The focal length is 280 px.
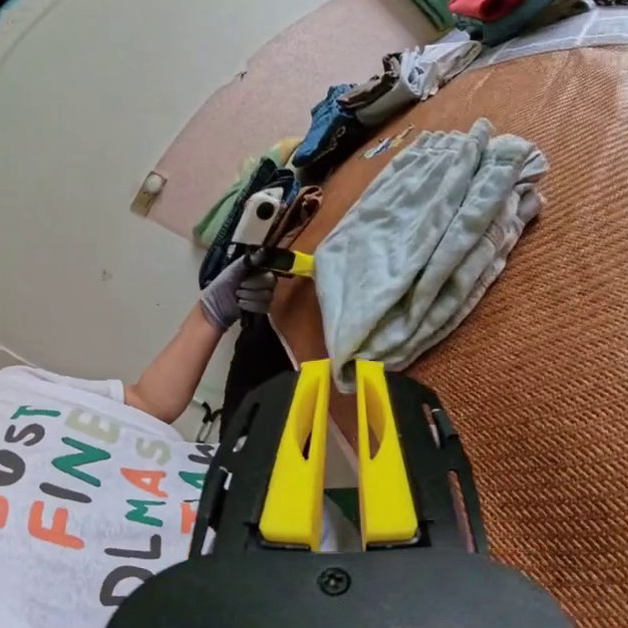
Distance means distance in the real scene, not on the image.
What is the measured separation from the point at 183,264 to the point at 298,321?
1.278m

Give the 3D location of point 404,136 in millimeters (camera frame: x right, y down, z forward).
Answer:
(199, -444, 603)

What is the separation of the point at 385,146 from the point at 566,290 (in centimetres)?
66.7

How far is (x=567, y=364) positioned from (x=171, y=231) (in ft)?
5.643

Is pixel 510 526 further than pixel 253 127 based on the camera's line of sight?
No

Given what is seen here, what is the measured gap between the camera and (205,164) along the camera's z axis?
4.655 ft

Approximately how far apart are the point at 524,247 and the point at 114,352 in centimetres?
198.4

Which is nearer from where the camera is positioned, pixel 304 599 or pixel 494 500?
pixel 304 599

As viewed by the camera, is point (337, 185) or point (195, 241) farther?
point (195, 241)

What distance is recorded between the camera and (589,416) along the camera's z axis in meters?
0.105

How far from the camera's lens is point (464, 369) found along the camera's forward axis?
0.198 meters

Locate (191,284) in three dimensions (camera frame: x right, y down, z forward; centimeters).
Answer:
(-70.5, -18.7, 157.4)

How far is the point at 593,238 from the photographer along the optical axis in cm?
14.7

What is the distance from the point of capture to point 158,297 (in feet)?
5.062

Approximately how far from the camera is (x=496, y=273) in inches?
8.05

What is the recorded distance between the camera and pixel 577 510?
8.2 centimetres

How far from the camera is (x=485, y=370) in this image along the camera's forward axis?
0.181 meters
